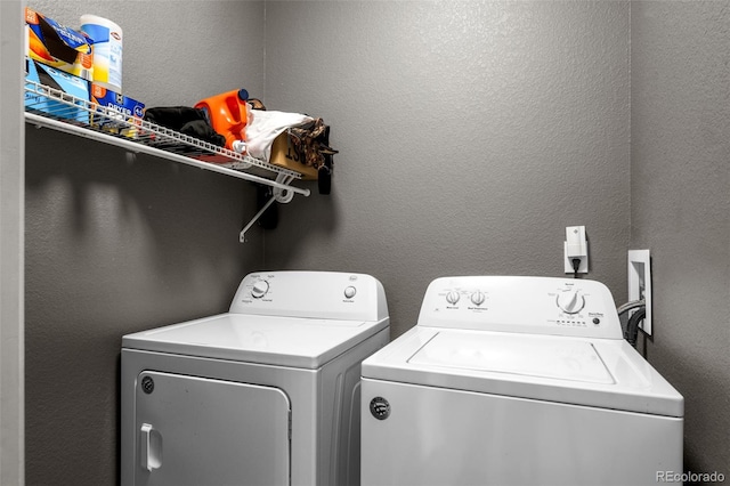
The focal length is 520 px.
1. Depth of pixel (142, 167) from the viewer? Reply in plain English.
The camera is separated from pixel (142, 167) by 4.2 feet.
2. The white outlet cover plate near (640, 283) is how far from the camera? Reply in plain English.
The white outlet cover plate near (640, 283) is at a depth of 4.4 feet.
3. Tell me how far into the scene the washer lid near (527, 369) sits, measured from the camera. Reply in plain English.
The distance between the camera and the washer lid near (527, 369) comes out to 3.2 feet.
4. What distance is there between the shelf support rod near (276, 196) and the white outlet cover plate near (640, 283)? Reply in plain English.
The real-world distance between the shelf support rod near (276, 196) and the white outlet cover plate near (640, 283) is approximately 3.6 feet.
